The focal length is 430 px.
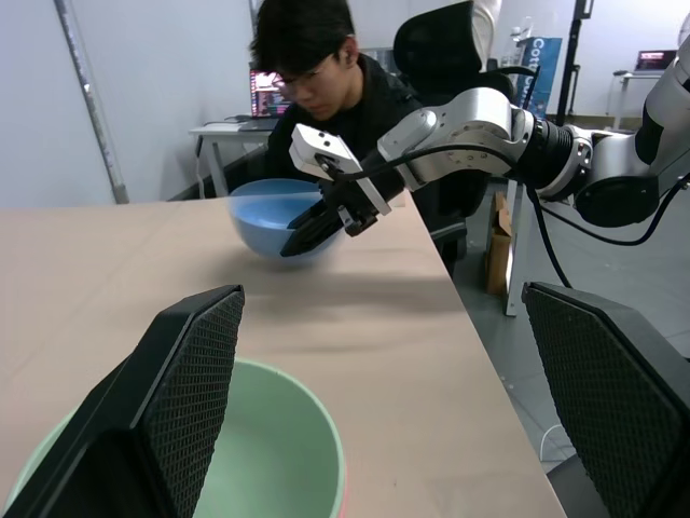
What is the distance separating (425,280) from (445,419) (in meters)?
0.20

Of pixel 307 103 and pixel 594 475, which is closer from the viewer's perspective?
pixel 594 475

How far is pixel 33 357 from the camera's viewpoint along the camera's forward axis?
1.223 feet

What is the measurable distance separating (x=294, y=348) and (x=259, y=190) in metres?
0.27

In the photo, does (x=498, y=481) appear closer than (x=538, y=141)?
Yes

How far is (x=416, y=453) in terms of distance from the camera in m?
0.27

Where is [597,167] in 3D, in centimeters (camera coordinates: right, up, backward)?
(22.1, 8.1, -36.8)

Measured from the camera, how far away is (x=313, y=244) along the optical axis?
1.452 ft

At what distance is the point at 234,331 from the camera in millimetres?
97

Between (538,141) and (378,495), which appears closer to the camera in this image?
(378,495)

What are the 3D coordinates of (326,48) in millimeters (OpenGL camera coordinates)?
(-35, 397, -789)

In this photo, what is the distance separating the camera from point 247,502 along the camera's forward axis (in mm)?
230

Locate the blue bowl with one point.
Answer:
(259, 210)

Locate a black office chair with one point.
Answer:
(441, 43)

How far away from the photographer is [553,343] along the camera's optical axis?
0.09 m

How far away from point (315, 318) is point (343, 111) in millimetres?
607

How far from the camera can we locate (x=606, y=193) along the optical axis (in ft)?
1.20

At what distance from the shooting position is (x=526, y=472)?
0.26 meters

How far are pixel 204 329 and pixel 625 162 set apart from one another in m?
0.39

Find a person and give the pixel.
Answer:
(313,75)
